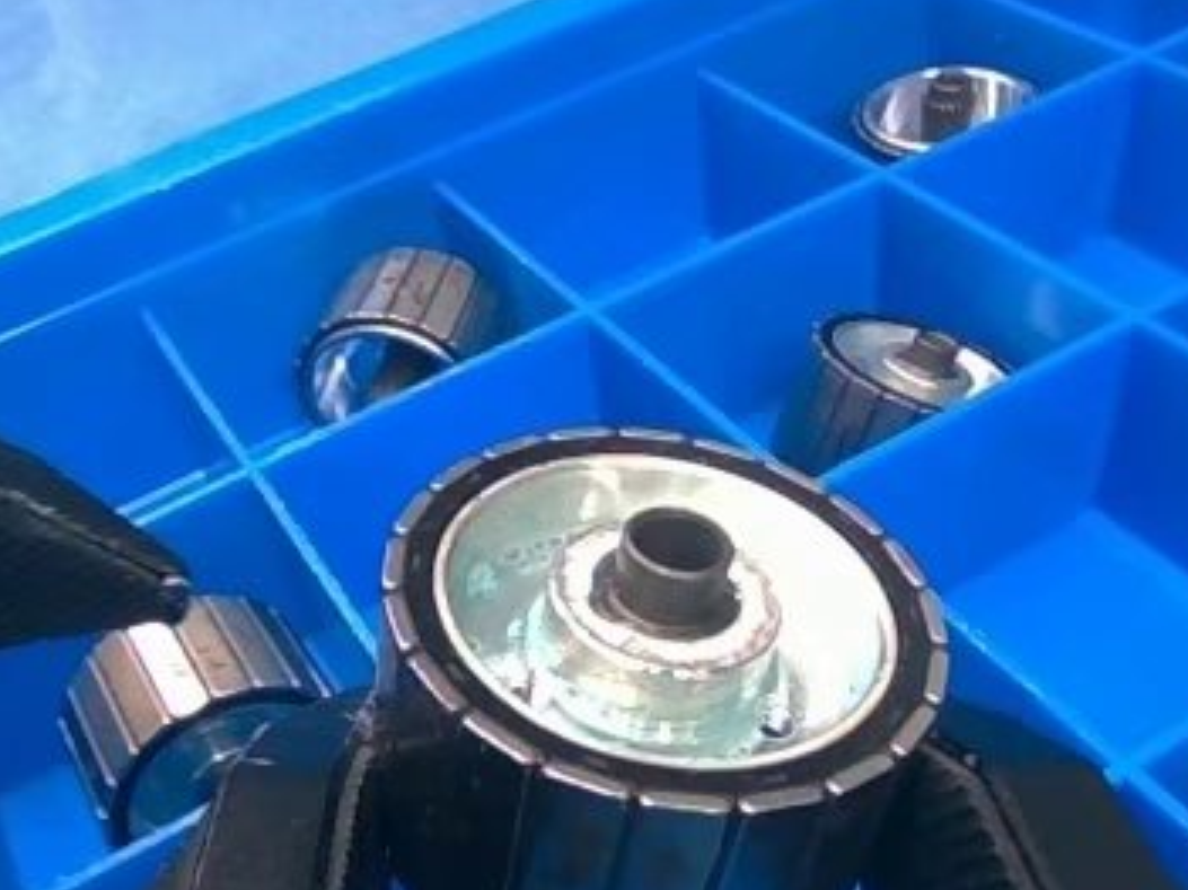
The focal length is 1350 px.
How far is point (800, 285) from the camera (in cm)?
21.4
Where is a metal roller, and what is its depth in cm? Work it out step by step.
Position in the image: (665, 661)
Endpoints: (386, 618), (877, 814)
Span in pixels = sqrt((877 - 386)^2 + (814 - 618)^2) = 529 px
Physical span: about 3.2 cm
Depth = focal length * physical span / span in pixels = 1350 * 3.2 / 529 = 8.2 cm
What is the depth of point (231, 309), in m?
0.215
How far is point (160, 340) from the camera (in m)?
0.206
